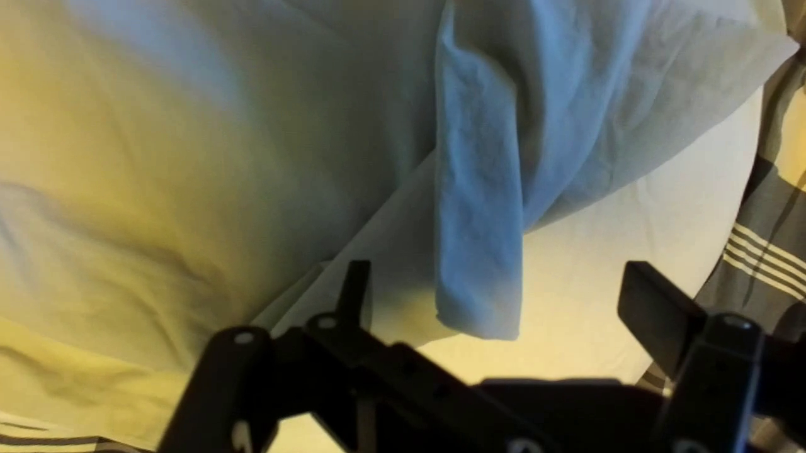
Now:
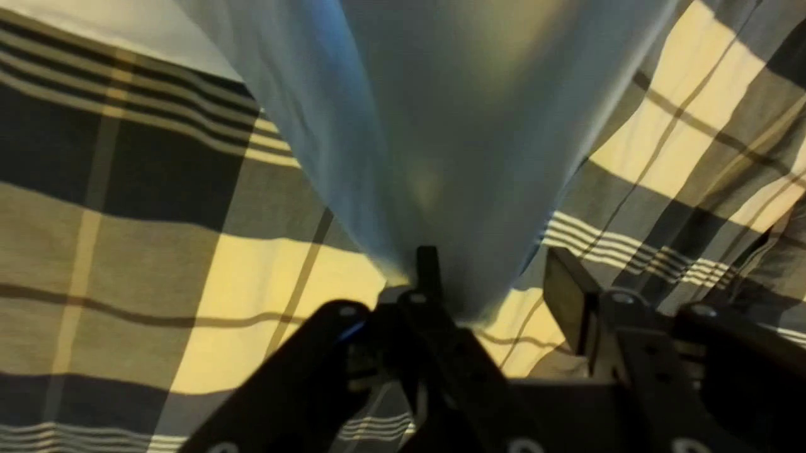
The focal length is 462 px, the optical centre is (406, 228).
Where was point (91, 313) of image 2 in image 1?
out of view
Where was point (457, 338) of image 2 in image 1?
on the gripper
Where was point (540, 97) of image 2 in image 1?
out of view
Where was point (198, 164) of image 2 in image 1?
out of view
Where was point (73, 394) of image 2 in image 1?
out of view
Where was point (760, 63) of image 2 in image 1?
hidden
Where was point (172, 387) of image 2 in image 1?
out of view
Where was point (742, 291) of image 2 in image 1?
out of view
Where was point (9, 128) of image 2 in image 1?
out of view
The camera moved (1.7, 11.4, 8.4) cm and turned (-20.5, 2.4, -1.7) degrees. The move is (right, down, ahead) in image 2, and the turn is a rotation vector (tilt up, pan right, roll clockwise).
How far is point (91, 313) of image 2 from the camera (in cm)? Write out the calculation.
Match in image 1: out of view, so can't triangulate
Estimated depth ~ 31.9 cm
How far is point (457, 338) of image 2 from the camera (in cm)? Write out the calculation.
Match in image 1: it moves with the camera, so can't triangulate
Estimated depth ~ 10.0 cm
